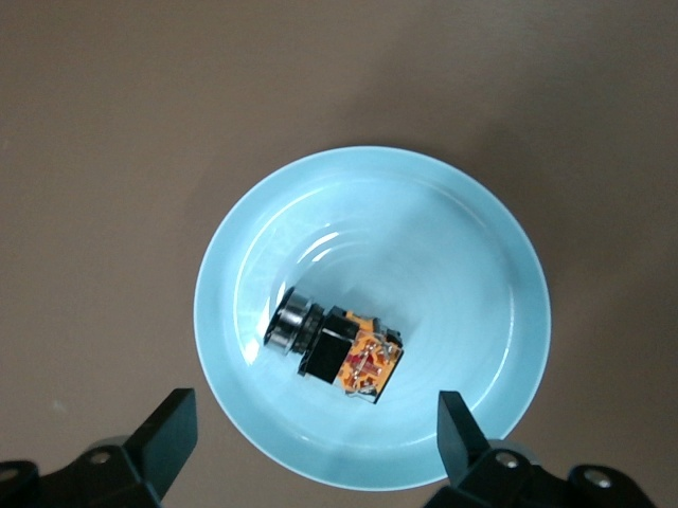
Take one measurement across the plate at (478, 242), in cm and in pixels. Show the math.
Actual size: about 18.5 cm
Opposite edges: (226, 414), (515, 220)
Apparent size = sqrt((515 - 226)^2 + (414 - 220)^2) = 348 px
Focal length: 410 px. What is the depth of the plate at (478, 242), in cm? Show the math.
Depth = focal length * actual size / apparent size = 410 * 18.5 / 348 = 21.8 cm
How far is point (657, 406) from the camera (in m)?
0.222
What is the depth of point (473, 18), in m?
0.205
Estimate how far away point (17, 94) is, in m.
0.238
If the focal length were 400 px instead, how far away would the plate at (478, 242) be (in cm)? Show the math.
Depth = focal length * actual size / apparent size = 400 * 18.5 / 348 = 21.3 cm
